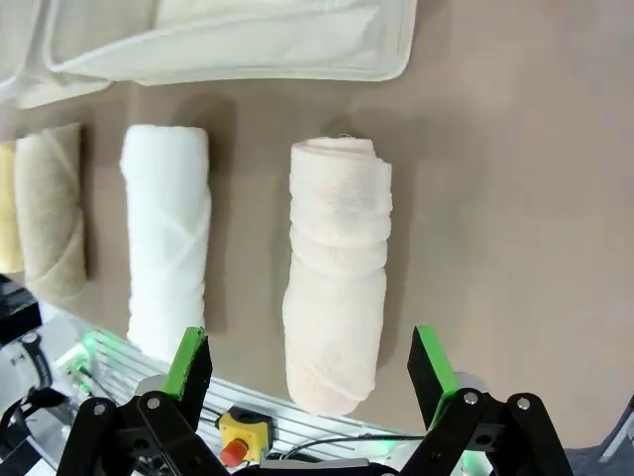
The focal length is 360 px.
Between the spot at pixel (499, 334) and the pink towel at (337, 267), the one that lies farther from the camera is the spot at pixel (499, 334).
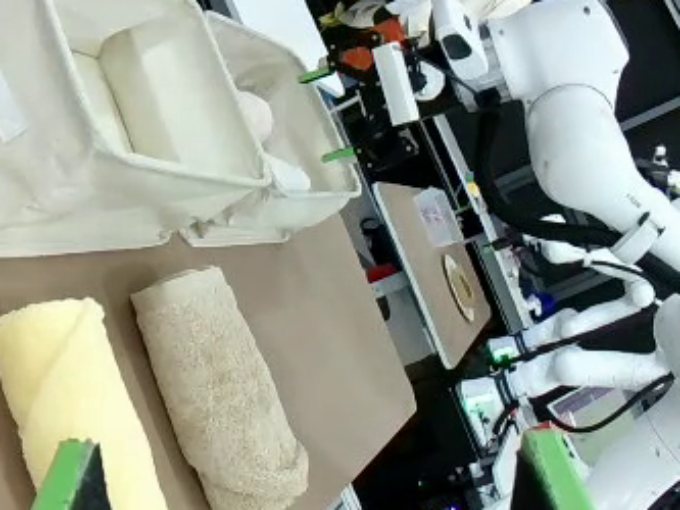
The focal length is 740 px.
Between the beige towel at (221, 392) and the pale yellow towel at (84, 384), the one that lies farther from the camera is the beige towel.
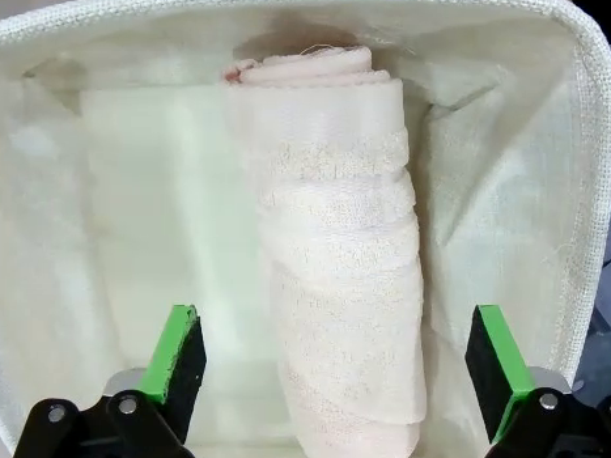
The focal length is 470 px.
Between the pink towel at (334, 274) and the basket at (578, 141), the one that lies farther from the camera is the pink towel.
